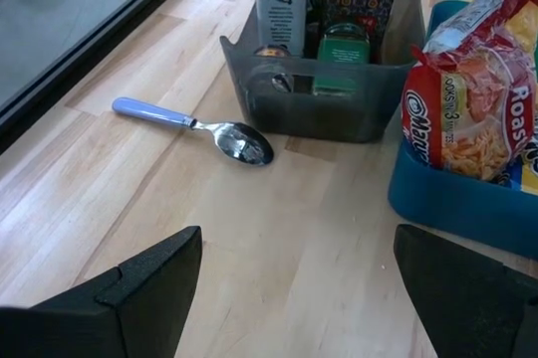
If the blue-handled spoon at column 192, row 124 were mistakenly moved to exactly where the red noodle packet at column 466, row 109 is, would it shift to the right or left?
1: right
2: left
1

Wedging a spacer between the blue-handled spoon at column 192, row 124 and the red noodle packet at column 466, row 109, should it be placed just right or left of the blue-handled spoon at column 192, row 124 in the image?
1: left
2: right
2

